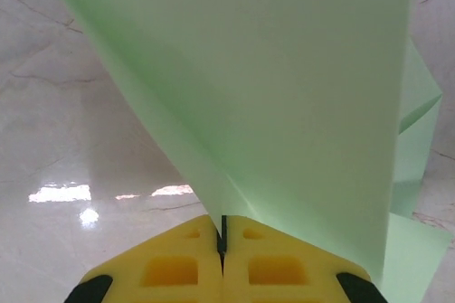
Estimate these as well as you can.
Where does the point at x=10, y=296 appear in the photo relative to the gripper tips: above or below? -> below
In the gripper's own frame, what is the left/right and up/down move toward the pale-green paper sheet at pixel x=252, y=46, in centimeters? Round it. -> 1 centimeter right; 4 centimeters up
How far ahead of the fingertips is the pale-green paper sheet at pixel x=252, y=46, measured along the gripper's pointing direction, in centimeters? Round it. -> 4 centimeters
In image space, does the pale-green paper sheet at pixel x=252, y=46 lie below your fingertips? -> no
